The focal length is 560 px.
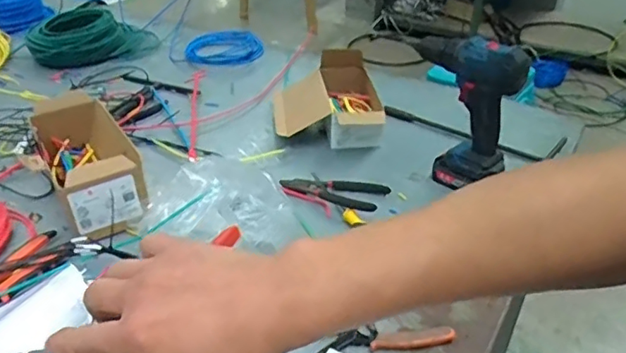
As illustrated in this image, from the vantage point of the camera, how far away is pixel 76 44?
3.849 feet

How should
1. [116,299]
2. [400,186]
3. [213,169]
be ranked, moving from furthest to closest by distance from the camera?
[400,186]
[213,169]
[116,299]

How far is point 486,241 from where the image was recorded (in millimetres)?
315

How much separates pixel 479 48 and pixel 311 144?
1.042 ft

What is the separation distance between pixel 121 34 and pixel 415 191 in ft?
2.51

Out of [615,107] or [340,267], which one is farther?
[615,107]

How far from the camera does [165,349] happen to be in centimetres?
32.1

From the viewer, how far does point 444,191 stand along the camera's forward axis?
831 millimetres

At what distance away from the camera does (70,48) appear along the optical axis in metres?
1.17

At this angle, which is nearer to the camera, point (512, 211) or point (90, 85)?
point (512, 211)

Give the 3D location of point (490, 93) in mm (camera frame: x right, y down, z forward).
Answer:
(237, -111, 748)

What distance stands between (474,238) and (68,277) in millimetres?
423

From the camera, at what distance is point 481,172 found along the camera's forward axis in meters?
0.80

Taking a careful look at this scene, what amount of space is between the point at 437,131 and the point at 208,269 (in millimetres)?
700

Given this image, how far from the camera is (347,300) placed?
0.32 meters

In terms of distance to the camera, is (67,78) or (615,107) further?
(615,107)

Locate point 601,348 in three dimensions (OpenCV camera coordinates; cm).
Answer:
(68.7, 40.9, 133.4)

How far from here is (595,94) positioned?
2.55m

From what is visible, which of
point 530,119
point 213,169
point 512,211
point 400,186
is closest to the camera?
point 512,211

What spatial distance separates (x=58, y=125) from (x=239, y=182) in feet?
1.09

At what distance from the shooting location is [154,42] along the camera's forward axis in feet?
4.14

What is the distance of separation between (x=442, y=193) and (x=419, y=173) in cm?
5.1

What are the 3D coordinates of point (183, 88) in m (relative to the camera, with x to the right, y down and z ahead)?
(-0.251, -0.170, 1.087)
